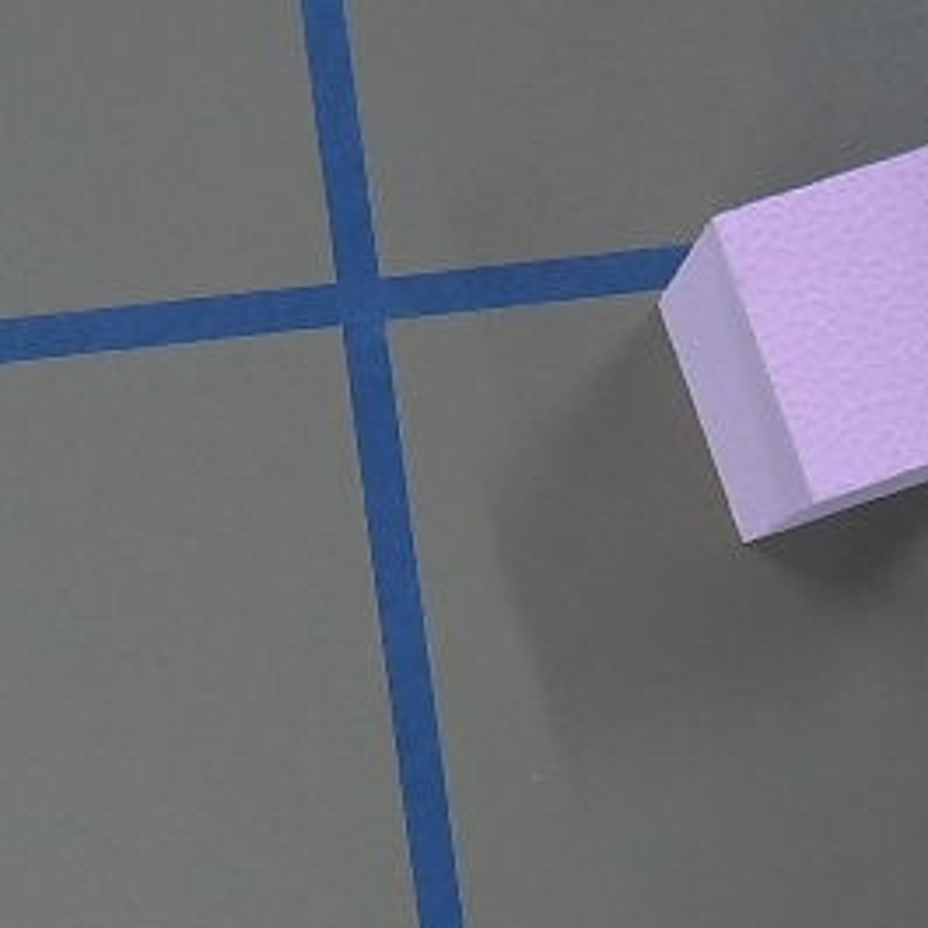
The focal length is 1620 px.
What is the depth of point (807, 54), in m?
0.381
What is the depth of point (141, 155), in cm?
36.9
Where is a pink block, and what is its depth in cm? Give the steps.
Location: (870, 334)
Endpoints: (817, 184), (920, 478)
Apparent size = √((920 − 817)² + (478 − 184)²) = 312 px
True size ≈ 6.0 cm
Depth = focal length × true size / apparent size = 1620 × 6.0 / 312 = 31.2 cm
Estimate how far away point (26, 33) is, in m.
0.369
